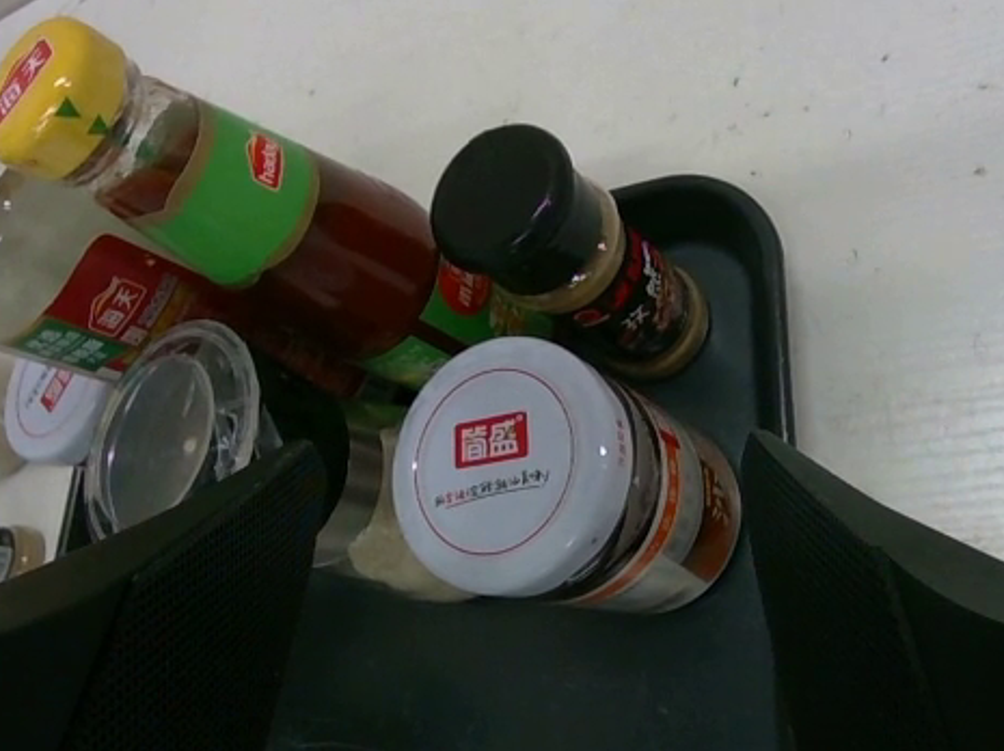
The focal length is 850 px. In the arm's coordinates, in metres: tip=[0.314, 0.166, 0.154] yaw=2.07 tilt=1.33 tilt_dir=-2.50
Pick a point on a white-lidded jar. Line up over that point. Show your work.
White-lidded jar: pixel (543, 482)
Spot straight below the gripper: (770, 562)
Error right in the picture: about -0.020 m
Error up in the picture: about 0.007 m
Picture right, in the arm's axes = (cos(yaw), sin(yaw)) = (cos(2.07), sin(2.07)) = (-0.479, 0.878)
Picture up, in the arm's axes = (-sin(yaw), cos(yaw)) = (-0.878, -0.479)
Move = error right * picture right + error up * picture up = -0.020 * (-0.479, 0.878) + 0.007 * (-0.878, -0.479) = (0.003, -0.021) m
Goal = tip + move = (0.314, 0.166) + (0.003, -0.021) = (0.317, 0.145) m
Distance to move = sqrt(0.003^2 + (-0.021)^2) = 0.021 m
Lined up already (within 0.02 m)? 0.021 >= 0.02, so no
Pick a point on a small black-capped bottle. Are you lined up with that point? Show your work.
Small black-capped bottle: pixel (519, 219)
Spot straight below the gripper: (770, 562)
Error right in the picture: about -0.019 m
Error up in the picture: about 0.069 m
Picture right, in the arm's axes = (cos(yaw), sin(yaw)) = (cos(2.07), sin(2.07)) = (-0.479, 0.878)
Picture up, in the arm's axes = (-sin(yaw), cos(yaw)) = (-0.878, -0.479)
Move = error right * picture right + error up * picture up = -0.019 * (-0.479, 0.878) + 0.069 * (-0.878, -0.479) = (-0.051, -0.050) m
Goal = tip + move = (0.314, 0.166) + (-0.051, -0.050) = (0.263, 0.116) m
Distance to move = sqrt((-0.051)^2 + (-0.050)^2) = 0.071 m
Lined up (within 0.02 m)? 0.071 >= 0.02, so no
